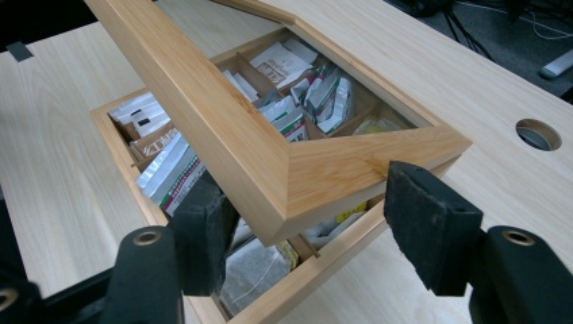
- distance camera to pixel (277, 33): 0.329 m
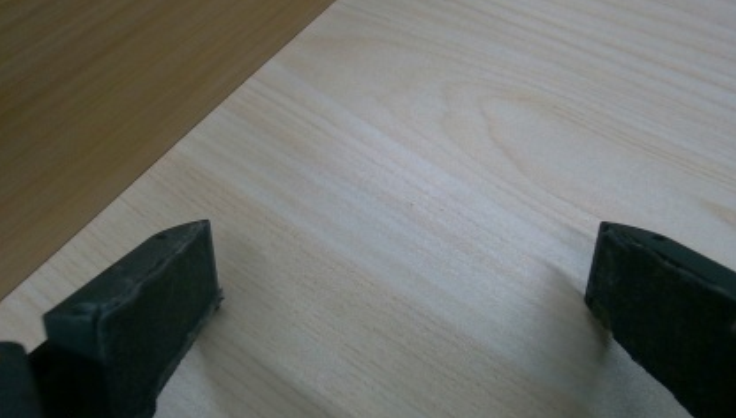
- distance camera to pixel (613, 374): 0.089 m
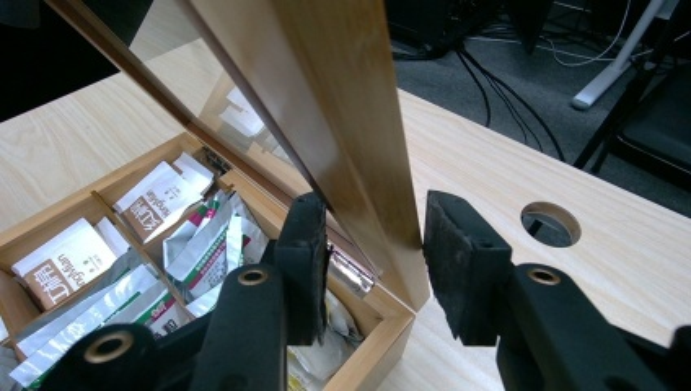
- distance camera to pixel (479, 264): 0.071 m
